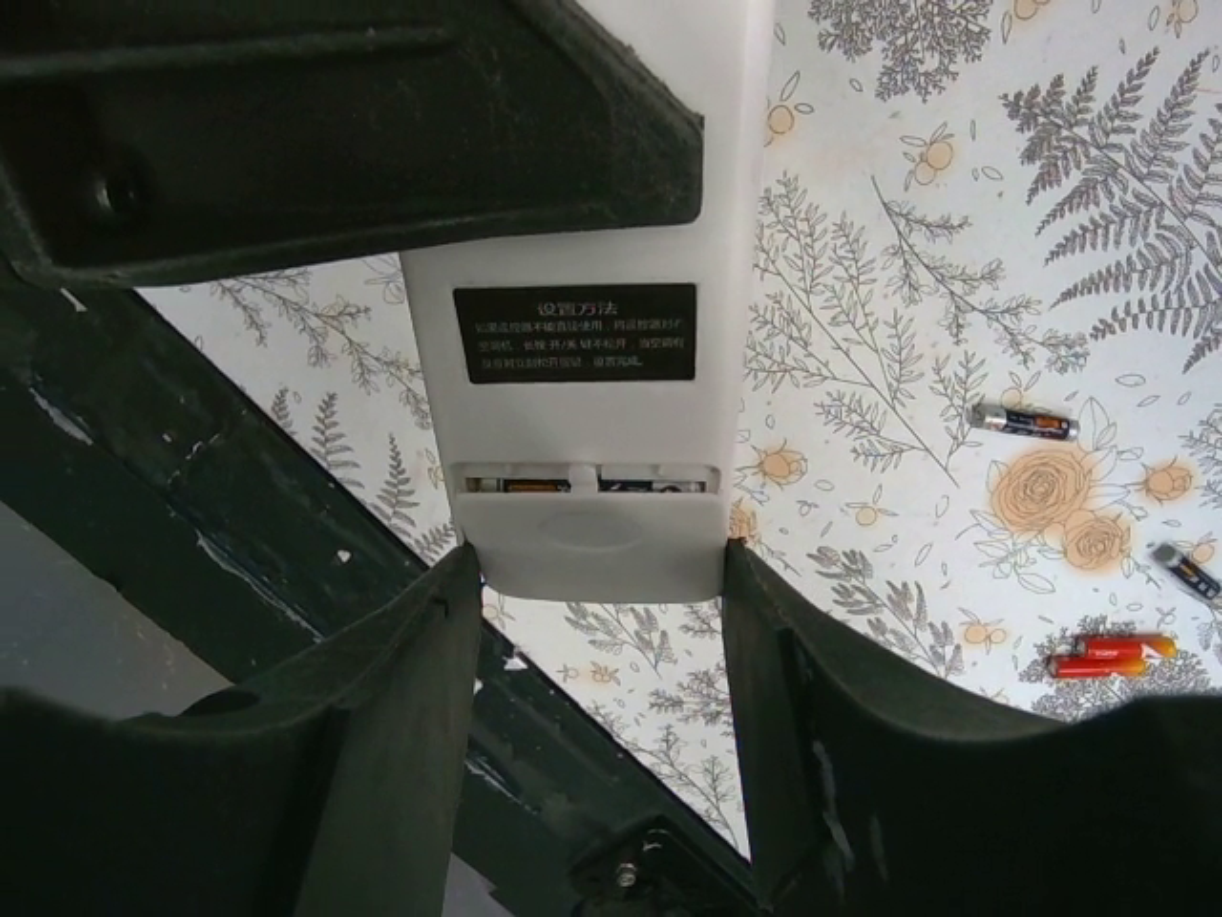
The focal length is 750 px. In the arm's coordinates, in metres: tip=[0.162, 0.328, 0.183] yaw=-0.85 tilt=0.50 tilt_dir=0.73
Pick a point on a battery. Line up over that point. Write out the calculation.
Battery: pixel (995, 419)
Where the gripper would land: (604, 563)
Error right in the picture ≈ 0.157 m
Error up in the picture ≈ -0.022 m, ignoring height (the point only appears above the landing spot because of the viewpoint)
Picture right, in the arm's axes = (cos(yaw), sin(yaw)) = (cos(-0.85), sin(-0.85)) = (0.660, -0.751)
Picture up, in the arm's axes = (-sin(yaw), cos(yaw)) = (0.751, 0.660)
Move = error right · picture right + error up · picture up = 0.157 · (0.660, -0.751) + (-0.022) · (0.751, 0.660) = (0.087, -0.132) m
Target = tip + move = (0.162, 0.328) + (0.087, -0.132) = (0.249, 0.196) m
Length of the move = √(0.087² + (-0.132)²) = 0.158 m
Lined up to begin with (within 0.02 m)? 0.158 ≥ 0.02, so no
